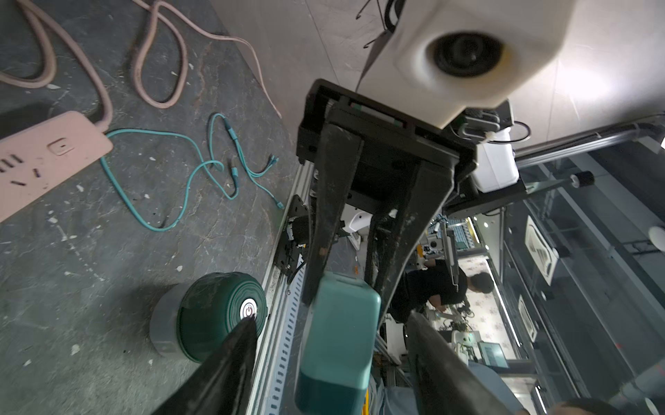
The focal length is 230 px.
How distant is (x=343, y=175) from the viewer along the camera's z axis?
111 millimetres

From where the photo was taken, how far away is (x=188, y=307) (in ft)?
0.789

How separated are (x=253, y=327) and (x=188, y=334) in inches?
7.63

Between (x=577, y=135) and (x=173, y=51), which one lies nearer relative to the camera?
(x=173, y=51)

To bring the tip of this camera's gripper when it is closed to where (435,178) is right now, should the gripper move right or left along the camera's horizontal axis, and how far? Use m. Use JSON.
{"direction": "right", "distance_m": 0.052}

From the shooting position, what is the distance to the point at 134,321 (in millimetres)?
254

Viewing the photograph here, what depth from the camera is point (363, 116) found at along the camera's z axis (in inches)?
4.48

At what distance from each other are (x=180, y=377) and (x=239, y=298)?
13.7 centimetres

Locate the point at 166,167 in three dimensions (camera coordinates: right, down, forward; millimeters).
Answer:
(-232, -41, 326)

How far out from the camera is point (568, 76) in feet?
1.880

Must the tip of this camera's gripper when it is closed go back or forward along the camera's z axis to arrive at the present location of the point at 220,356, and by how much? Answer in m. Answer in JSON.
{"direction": "back", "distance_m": 0.020}

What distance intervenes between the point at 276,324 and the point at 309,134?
431 mm

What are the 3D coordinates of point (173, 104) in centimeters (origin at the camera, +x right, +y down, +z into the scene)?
(-24.0, -13.4, 35.2)

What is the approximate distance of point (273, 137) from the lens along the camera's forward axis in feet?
1.974

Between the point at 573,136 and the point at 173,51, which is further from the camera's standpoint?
the point at 573,136

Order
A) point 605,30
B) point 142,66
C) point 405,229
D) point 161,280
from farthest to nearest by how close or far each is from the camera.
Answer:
point 605,30
point 142,66
point 161,280
point 405,229

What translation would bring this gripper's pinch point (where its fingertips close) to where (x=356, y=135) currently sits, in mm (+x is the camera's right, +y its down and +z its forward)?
(12, -79, 19)

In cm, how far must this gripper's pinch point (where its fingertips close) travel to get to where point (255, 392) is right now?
38.2

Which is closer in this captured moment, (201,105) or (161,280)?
(161,280)

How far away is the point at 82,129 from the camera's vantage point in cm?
23.0

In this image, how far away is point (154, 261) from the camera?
0.938ft

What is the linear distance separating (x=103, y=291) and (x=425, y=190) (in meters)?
0.319

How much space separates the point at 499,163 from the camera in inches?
12.79

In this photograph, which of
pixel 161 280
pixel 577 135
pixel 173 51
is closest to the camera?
pixel 161 280

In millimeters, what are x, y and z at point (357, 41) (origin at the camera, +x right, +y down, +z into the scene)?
(65, -364, 576)

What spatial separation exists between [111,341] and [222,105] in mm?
378

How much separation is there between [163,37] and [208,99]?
0.100 meters
